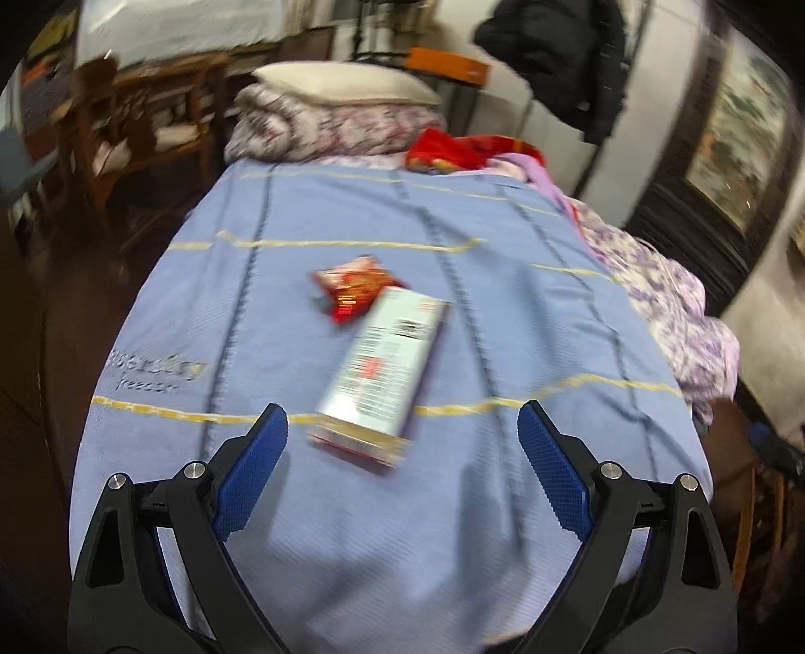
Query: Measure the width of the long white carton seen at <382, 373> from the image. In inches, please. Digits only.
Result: 1.5
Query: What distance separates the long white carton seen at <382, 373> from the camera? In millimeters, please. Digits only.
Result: 155
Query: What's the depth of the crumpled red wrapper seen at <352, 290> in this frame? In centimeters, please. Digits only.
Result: 19.2
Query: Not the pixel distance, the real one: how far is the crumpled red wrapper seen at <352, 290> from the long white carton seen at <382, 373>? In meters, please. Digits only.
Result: 0.062
